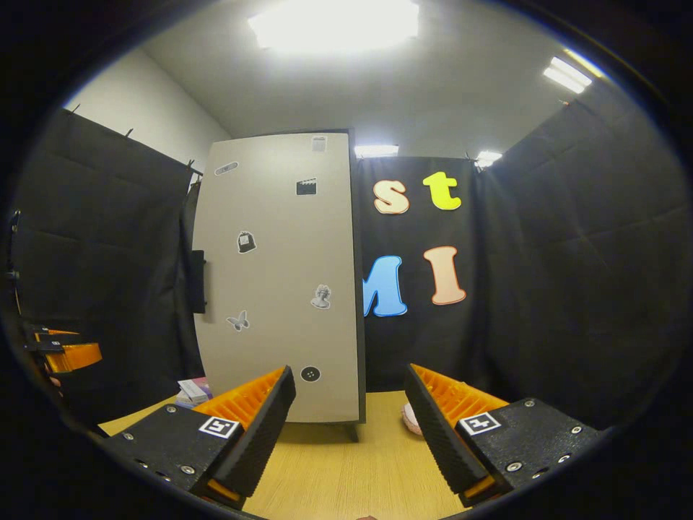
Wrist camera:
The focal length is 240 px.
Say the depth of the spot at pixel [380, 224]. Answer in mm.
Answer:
Maybe 1099mm.
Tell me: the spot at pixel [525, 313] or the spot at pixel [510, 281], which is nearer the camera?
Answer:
The spot at pixel [525, 313] is in front.
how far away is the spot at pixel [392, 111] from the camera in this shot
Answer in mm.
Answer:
1961mm or so.
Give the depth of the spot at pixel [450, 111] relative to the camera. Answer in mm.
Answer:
Somewhere near 1770mm.
